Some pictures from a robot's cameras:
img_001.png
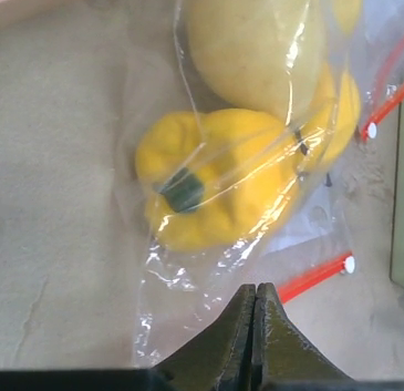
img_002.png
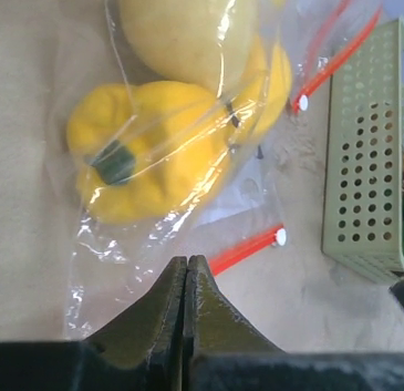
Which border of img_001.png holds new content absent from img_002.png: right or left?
left
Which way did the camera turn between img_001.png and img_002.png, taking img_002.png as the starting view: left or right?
left
